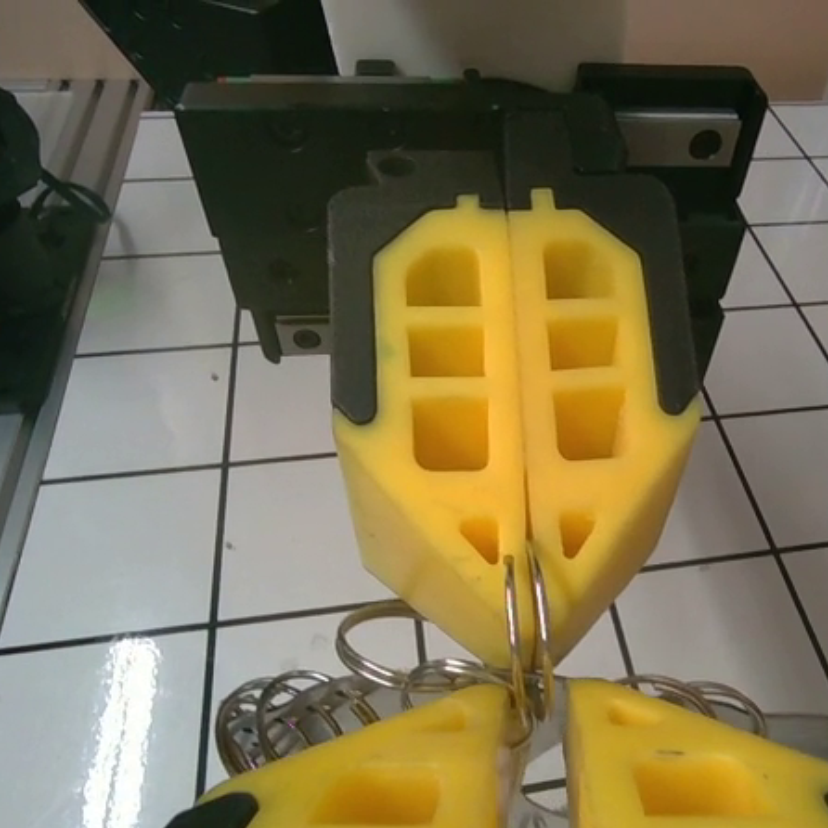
Edge to edge, how wide is the white floor tile at pixel [140, 413] (millimeters)? Digits only. Answer: 94
I need to know which is nearer the camera, the metal strip at pixel [103, 158] or the white floor tile at pixel [140, 413]. Answer: white floor tile
